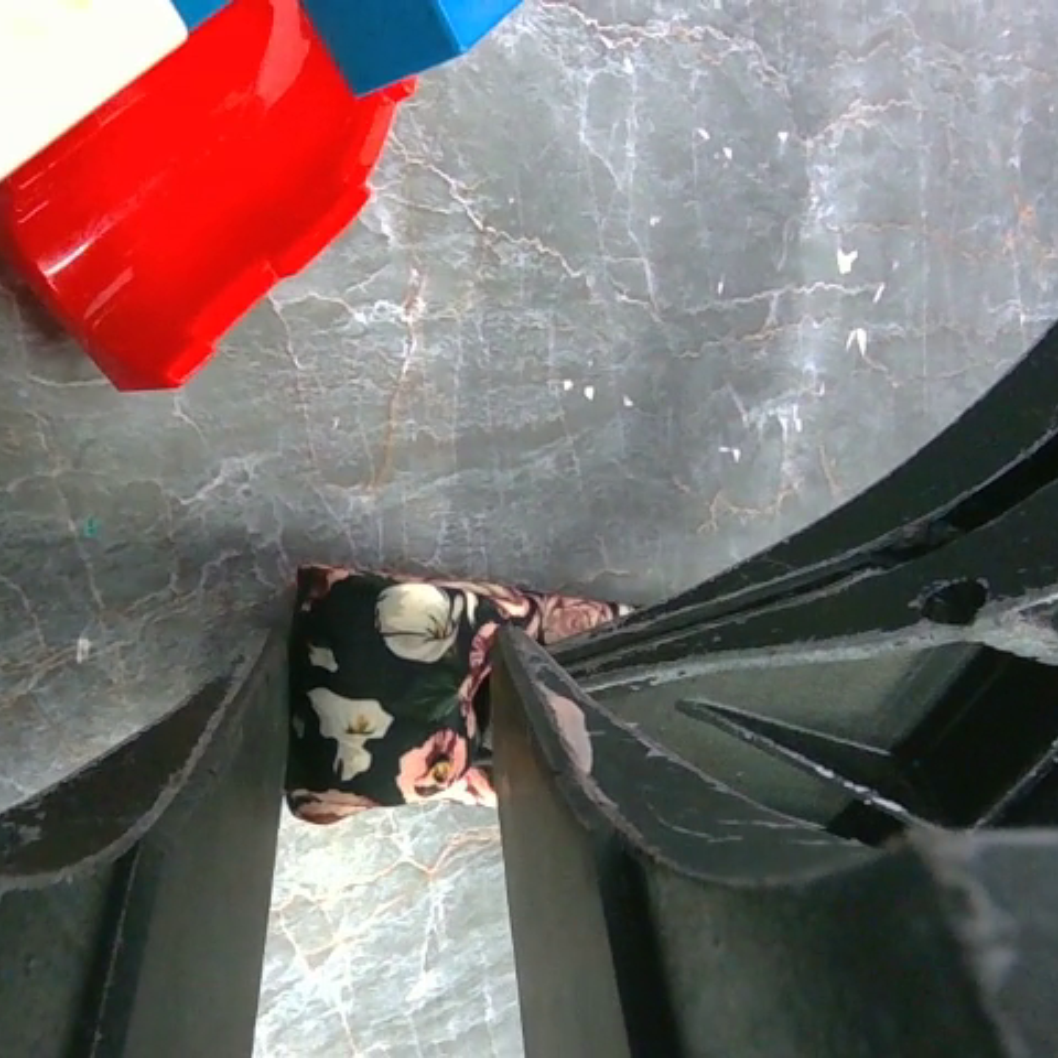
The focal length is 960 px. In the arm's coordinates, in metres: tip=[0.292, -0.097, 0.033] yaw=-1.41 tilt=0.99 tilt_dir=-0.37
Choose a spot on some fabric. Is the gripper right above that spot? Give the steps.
Fabric: pixel (393, 633)
Spot straight below the gripper: (385, 651)
Error right in the picture ≈ -0.001 m
Error up in the picture ≈ 0.003 m
Picture right, in the arm's axes = (cos(yaw), sin(yaw)) = (cos(-1.41), sin(-1.41)) = (0.160, -0.987)
Picture up, in the arm's axes = (-sin(yaw), cos(yaw)) = (0.987, 0.160)
Move = error right * picture right + error up * picture up = -0.001 * (0.160, -0.987) + 0.003 * (0.987, 0.160) = (0.003, 0.001) m
Target = tip + move = (0.292, -0.097) + (0.003, 0.001) = (0.295, -0.096) m
Length of the move = sqrt(0.003^2 + 0.001^2) = 0.003 m
Lined up (within 0.02 m)? 0.003 < 0.02, so yes
